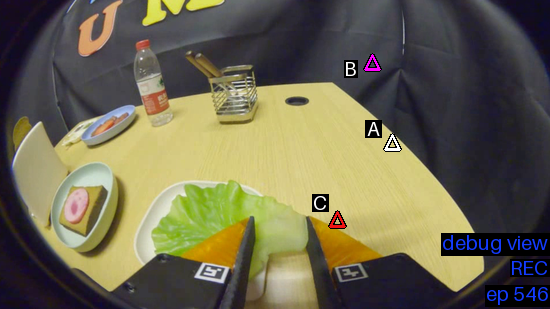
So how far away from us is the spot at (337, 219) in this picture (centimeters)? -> 16.4 centimetres
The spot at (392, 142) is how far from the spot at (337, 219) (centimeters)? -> 19.0 centimetres
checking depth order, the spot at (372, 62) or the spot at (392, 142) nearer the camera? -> the spot at (392, 142)
